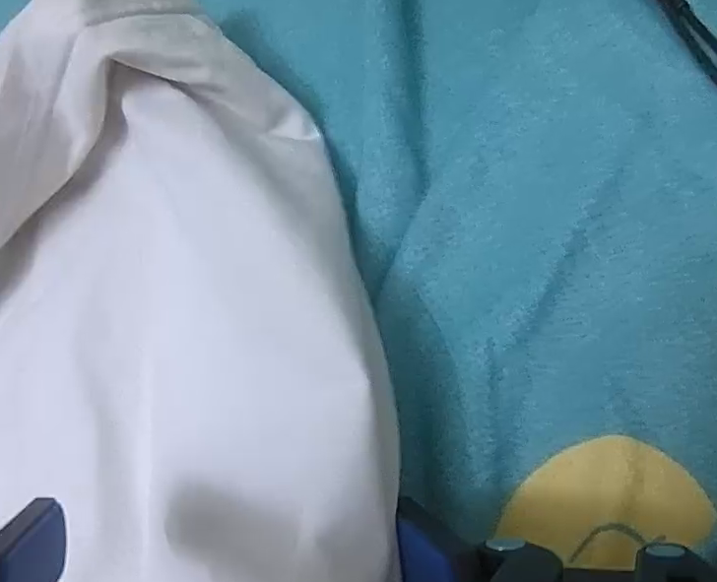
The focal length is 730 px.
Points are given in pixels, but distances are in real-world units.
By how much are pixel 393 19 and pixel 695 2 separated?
0.10 m

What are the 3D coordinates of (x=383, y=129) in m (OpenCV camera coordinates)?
(0.009, -0.049, 0.220)

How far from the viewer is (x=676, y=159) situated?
0.18 meters

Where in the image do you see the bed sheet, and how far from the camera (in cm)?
(551, 239), 19.0 cm

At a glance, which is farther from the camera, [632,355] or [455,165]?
[455,165]

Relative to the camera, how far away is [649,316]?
0.17 metres

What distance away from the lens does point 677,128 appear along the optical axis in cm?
18.7

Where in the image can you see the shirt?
[130,282]

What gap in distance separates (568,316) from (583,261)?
0.051ft

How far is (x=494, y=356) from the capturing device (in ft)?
0.61

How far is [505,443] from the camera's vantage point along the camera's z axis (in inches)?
6.95

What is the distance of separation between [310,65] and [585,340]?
0.14 metres

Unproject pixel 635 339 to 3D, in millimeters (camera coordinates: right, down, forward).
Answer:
(69, 11, 172)

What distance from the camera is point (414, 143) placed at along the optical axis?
0.719 feet

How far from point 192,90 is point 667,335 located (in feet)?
0.51

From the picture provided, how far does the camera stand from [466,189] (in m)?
0.21

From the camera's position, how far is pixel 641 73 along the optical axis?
19.7cm
